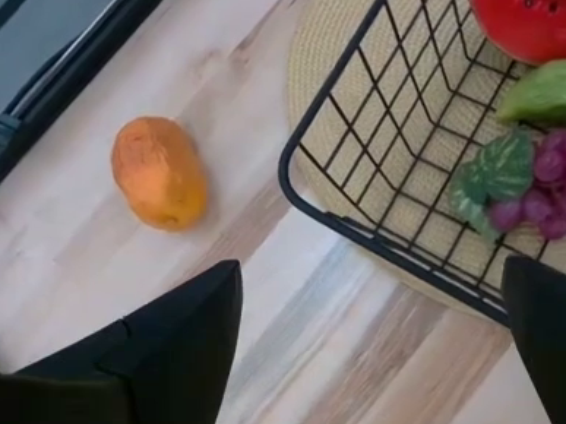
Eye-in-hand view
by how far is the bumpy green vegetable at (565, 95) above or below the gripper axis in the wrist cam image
up by 15 millimetres
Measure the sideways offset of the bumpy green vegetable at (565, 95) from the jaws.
right by 137 millimetres
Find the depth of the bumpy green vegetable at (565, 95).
294 millimetres
